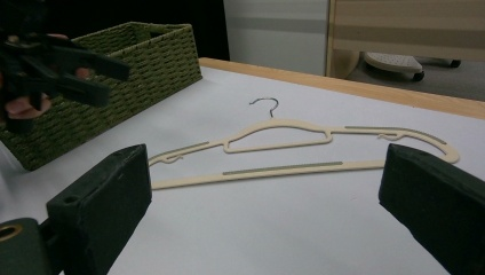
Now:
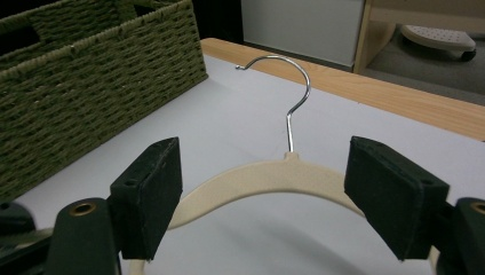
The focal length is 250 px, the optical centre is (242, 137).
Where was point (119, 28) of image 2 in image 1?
[149, 41]
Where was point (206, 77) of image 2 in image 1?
[201, 78]
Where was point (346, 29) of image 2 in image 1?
[315, 56]
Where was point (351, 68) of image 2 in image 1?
hidden
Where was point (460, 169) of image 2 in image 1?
[348, 108]
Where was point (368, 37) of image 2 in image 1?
[335, 62]
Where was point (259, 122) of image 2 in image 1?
[236, 97]
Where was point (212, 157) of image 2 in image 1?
[207, 115]
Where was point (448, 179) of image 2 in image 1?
[341, 113]
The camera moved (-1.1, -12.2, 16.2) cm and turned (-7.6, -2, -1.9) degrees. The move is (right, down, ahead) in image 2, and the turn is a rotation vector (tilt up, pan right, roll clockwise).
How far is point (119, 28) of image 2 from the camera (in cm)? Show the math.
In image 1: (149, 41)
Lens distortion: small
Corrected for the turn = (149, 41) rotated by (7.6, 2, 1.9) degrees = (157, -1)
Disparity in x = 157 - 119 = 38 px
Pixels from centre = 157 - 242 = -85 px
Depth = (focal length · move right - pixels from centre · move ahead) / disparity = (250 · (-1.1) - (-85) · 16.2) / 38 = (-275 - (-1377)) / 38 = 1102 / 38 = 29.0 cm
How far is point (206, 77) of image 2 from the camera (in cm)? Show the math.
In image 1: (201, 78)
Lens distortion: small
Corrected for the turn = (201, 78) rotated by (7.6, 2, 1.9) degrees = (211, 41)
Disparity in y = 41 - 77 = -36 px
Pixels from centre = 41 - 137 = -96 px
Depth = (focal length · move down - pixels from centre · move ahead) / disparity = (250 · (-12.2) - (-96) · 16.2) / (-36) = (-3050 - (-1555.2)) / (-36) = -1494.8 / (-36) = 41.5 cm
